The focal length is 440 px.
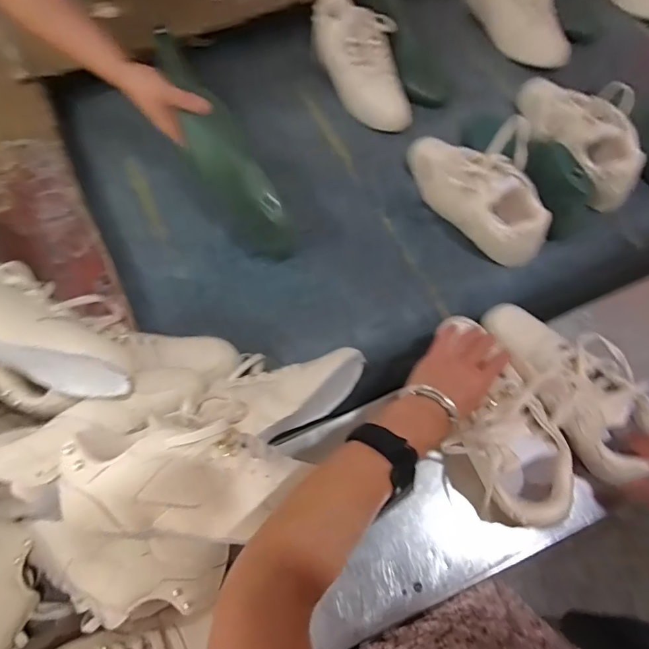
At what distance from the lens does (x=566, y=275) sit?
73.3 cm

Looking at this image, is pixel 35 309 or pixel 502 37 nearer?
pixel 35 309

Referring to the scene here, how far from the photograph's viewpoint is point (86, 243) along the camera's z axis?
27.81 inches

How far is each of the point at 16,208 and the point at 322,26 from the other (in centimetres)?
59.5

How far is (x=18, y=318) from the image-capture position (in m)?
0.428

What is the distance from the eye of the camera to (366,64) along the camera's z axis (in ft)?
2.688

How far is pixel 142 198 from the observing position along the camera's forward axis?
788 mm

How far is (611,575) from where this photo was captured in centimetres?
112.8

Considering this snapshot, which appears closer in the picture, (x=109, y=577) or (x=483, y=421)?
(x=109, y=577)

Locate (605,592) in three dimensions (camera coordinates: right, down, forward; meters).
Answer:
(0.803, 0.764, 1.131)

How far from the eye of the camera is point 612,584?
112.4 cm

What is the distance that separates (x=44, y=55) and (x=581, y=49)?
0.994m

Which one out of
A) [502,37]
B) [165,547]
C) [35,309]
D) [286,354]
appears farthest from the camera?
[502,37]

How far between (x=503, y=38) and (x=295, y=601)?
3.547 feet

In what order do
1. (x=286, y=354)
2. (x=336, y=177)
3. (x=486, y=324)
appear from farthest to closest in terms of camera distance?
(x=336, y=177)
(x=286, y=354)
(x=486, y=324)

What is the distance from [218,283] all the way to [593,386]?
534 mm

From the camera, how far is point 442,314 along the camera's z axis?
0.670 meters

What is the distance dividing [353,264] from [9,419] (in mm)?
501

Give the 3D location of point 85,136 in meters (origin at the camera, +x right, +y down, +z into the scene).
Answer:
(-0.423, -0.329, 0.866)

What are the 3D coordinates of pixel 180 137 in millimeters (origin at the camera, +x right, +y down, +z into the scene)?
(-208, -268, 699)

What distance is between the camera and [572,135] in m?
0.730

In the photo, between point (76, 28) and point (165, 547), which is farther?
point (76, 28)

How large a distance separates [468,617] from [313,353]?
38.2cm
